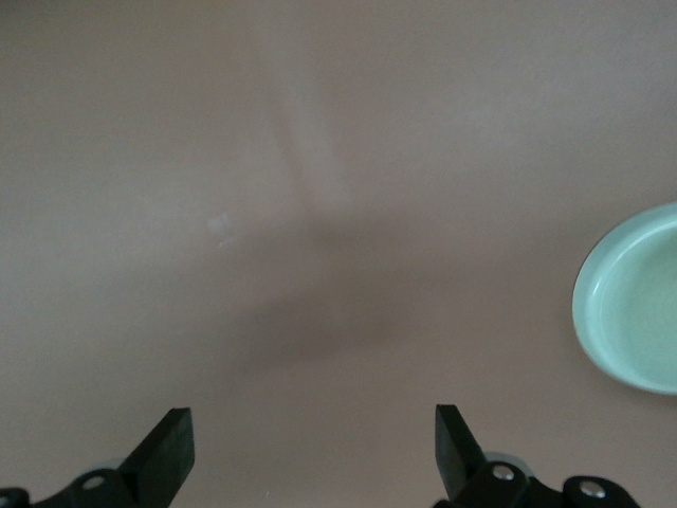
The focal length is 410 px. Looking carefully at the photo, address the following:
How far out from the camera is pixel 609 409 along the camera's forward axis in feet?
1.331

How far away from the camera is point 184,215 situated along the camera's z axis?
0.424 m

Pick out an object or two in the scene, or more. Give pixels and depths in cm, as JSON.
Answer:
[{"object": "green plate", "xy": [635, 307], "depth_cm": 37.5}]

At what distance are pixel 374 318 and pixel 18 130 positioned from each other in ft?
1.393

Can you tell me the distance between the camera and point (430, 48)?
35.8cm

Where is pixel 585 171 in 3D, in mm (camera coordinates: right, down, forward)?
(217, -77, 362)

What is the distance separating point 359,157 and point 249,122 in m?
0.112

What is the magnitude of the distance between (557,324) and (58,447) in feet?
1.996

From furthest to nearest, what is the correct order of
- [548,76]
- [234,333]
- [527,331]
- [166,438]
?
[234,333], [527,331], [548,76], [166,438]

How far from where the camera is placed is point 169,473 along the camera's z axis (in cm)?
13.0

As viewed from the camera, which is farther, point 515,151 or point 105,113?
point 105,113

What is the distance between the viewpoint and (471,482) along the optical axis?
0.332 ft

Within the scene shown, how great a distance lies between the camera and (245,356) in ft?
1.476

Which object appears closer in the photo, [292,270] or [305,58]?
[305,58]

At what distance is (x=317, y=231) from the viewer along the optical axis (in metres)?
0.408

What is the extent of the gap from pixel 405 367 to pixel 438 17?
1.087 feet

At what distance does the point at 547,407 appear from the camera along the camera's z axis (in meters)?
0.414

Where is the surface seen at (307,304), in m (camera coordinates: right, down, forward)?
(-0.036, 0.047, 0.427)
